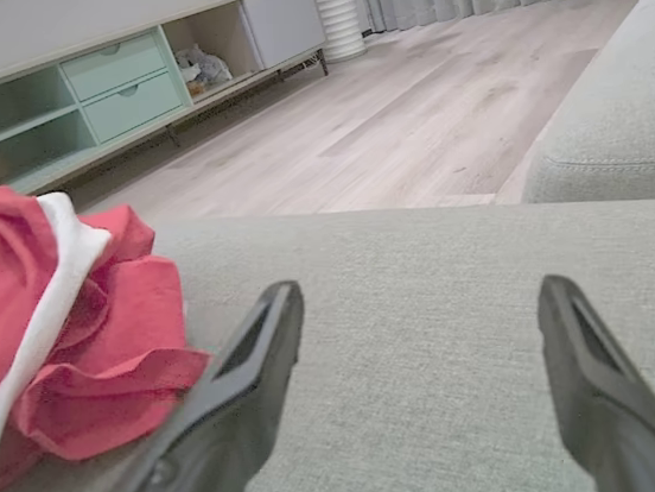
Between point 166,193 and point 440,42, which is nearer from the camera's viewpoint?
point 166,193

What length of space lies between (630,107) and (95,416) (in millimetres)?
502

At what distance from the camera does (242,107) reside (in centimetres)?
297.8

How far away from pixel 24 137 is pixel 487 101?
1624mm

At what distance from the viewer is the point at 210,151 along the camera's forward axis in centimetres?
236.8

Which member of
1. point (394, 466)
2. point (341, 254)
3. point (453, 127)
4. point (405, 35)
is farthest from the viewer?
point (405, 35)

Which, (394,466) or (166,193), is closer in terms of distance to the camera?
(394,466)

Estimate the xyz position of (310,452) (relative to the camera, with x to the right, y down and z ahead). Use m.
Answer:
(-0.006, 0.081, 0.232)

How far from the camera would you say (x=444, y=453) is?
0.674 feet

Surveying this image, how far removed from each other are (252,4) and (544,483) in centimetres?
275.2

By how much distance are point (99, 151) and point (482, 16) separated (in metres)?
2.401

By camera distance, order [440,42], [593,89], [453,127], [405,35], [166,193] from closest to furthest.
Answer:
[593,89], [453,127], [166,193], [440,42], [405,35]

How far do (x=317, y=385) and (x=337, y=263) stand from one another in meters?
0.117

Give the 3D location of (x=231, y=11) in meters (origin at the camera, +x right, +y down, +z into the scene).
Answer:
(-0.410, -1.028, 2.657)

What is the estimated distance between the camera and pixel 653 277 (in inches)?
9.87

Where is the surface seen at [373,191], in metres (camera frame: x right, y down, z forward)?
(0.118, -0.137, 1.484)

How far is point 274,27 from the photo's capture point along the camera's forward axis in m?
2.764

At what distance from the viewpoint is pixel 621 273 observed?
0.857ft

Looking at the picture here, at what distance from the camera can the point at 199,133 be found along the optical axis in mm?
2748

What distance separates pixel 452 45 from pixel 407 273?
280.9 cm

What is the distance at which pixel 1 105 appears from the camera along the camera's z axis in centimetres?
222.7

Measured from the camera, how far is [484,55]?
2.478 m

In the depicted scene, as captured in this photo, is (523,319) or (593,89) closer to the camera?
(523,319)
